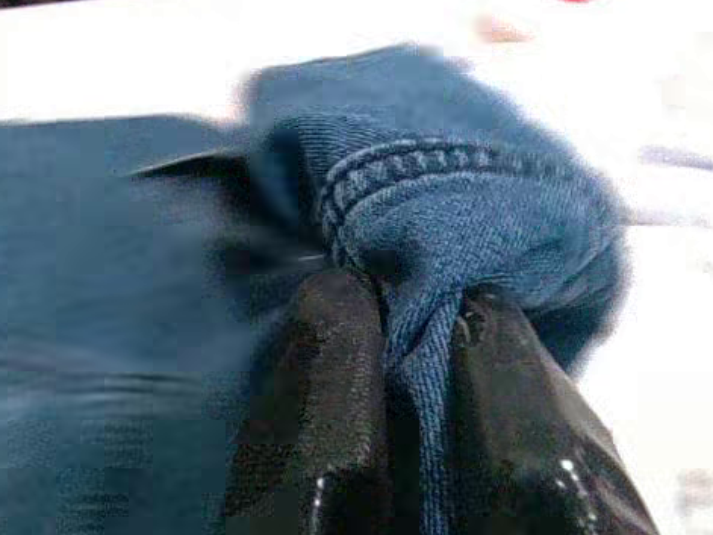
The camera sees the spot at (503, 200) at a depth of 3.7 inches.
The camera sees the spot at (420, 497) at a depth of 2.7 inches.
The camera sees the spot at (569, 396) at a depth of 2.6 inches.
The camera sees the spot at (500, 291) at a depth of 3.3 inches.
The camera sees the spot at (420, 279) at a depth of 3.2 inches.
